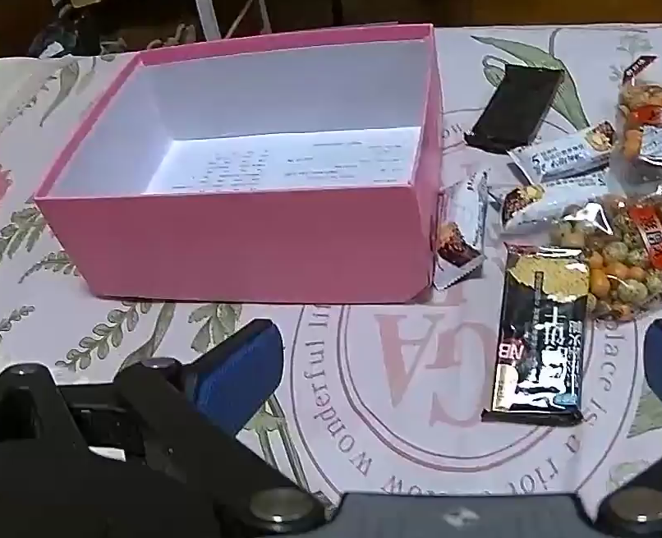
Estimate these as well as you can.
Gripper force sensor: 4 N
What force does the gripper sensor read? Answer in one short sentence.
The gripper force sensor reads 4 N.
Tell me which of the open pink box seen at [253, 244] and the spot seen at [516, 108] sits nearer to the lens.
Looks like the open pink box.
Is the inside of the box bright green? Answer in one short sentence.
No, the inside of the box is white.
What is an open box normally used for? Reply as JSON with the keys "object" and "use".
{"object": "open box", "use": "holding or storing things"}
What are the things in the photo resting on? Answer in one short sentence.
They are resting on a pale cloth printed with leaves and lettering.
